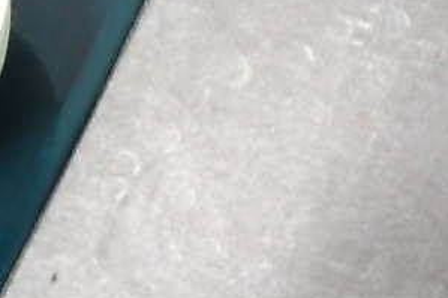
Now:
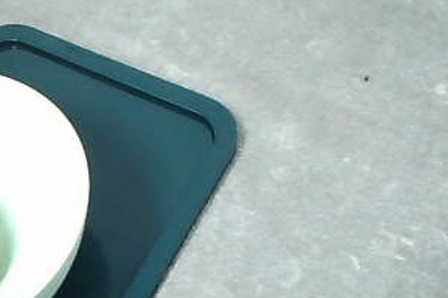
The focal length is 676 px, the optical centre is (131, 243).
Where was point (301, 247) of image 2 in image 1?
[251, 42]
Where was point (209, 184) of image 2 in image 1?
out of view
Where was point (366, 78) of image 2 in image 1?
out of view
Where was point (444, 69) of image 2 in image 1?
out of view
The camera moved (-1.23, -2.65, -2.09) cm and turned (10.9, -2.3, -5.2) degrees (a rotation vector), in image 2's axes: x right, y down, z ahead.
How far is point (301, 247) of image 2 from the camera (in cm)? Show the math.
Match in image 1: (251, 42)
Lens distortion: small
Without the rotation = (251, 42) rotated by (-10.9, 2.3, 5.2) degrees = (286, 187)
Parallax in y = 187 - 247 = -60 px
Pixels from centre = 187 - 243 = -56 px
Depth = (focal length * move down - pixels from centre * move ahead) / parallax = (676 * (-2.65) - (-56) * (-2.09)) / (-60) = (-1791.4 - 117.04) / (-60) = -1908.44 / (-60) = 31.8 cm
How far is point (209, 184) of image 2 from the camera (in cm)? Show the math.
Match in image 1: out of view, so can't triangulate
Depth ~ 33.4 cm
